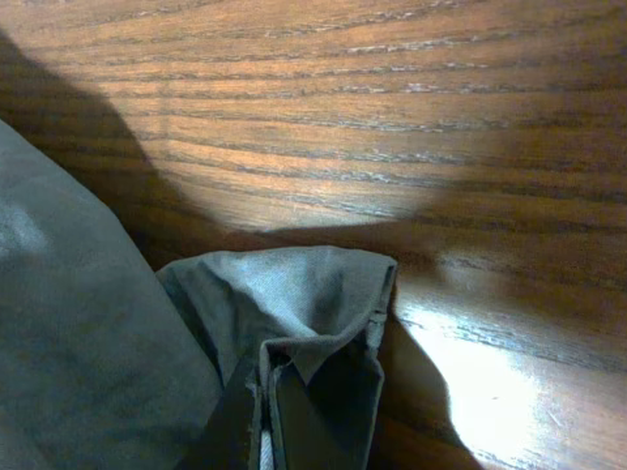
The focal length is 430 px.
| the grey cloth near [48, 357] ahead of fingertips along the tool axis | 2.5 centimeters |
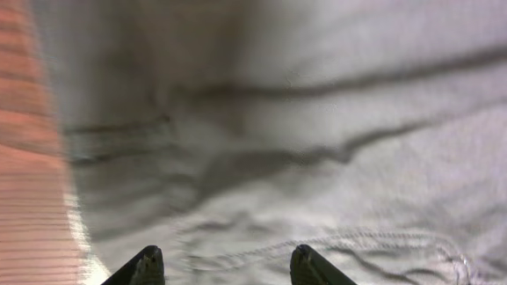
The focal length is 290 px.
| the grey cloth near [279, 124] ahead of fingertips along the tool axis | 7.5 centimeters |
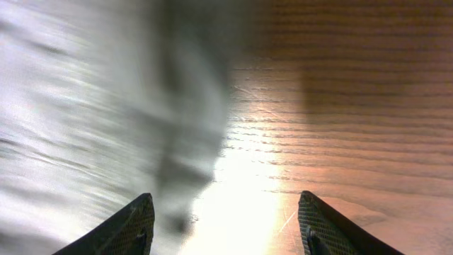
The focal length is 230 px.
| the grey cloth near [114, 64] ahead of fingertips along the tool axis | 4.8 centimeters |
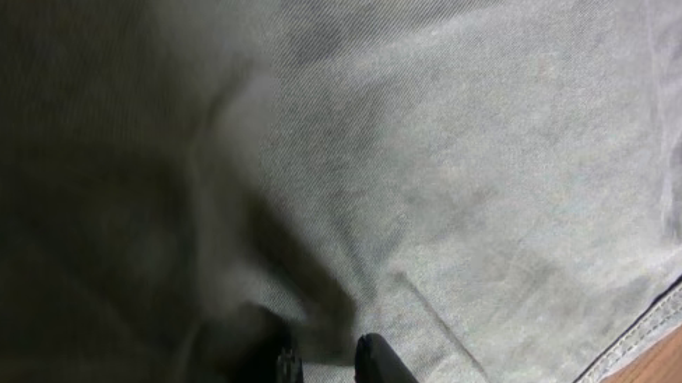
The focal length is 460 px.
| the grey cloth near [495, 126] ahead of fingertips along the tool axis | 3.2 centimeters |
